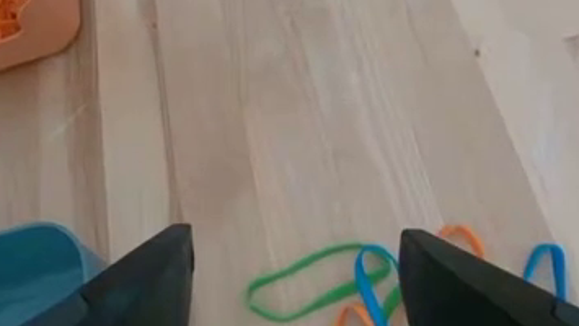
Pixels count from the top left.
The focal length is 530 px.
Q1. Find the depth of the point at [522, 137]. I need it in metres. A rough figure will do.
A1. 0.29 m

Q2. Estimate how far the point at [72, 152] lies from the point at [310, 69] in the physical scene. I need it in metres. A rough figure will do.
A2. 0.16 m

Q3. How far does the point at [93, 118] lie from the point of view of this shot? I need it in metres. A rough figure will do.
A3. 0.34 m

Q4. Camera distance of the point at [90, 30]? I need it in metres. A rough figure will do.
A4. 0.37 m

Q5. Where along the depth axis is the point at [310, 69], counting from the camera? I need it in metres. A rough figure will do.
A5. 0.33 m

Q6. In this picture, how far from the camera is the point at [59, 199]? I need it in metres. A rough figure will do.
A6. 0.33 m

